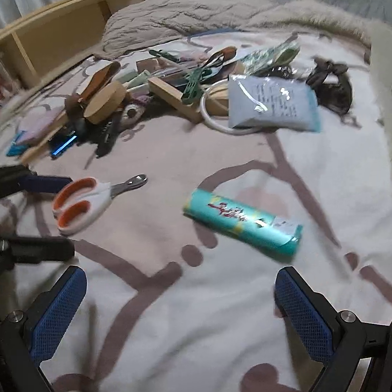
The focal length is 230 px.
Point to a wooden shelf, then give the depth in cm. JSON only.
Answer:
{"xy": [52, 33], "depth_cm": 69.1}

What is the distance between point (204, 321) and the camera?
0.349 feet

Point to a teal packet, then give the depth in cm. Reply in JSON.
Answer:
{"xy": [244, 221], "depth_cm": 13.6}

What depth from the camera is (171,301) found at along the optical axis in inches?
4.62

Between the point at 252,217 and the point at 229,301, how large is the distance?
0.05m

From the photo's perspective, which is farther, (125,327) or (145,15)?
(145,15)

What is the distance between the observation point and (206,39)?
0.47 metres

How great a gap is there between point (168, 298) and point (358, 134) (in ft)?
0.75

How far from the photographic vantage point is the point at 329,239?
124mm

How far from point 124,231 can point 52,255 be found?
5.6 cm

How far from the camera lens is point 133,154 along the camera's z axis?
0.739 ft

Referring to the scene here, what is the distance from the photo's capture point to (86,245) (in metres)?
0.15

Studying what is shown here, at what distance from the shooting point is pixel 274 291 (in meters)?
0.11

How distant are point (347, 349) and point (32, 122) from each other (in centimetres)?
54.2

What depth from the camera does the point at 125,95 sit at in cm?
26.8

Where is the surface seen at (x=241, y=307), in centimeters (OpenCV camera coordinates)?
(2.5, 5.9, 10.9)

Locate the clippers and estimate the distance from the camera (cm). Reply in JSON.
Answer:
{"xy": [85, 204], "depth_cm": 17.9}

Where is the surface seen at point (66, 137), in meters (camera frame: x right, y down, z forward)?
(-0.185, -0.087, 0.281)

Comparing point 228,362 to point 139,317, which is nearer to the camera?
point 228,362

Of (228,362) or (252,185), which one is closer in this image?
(228,362)
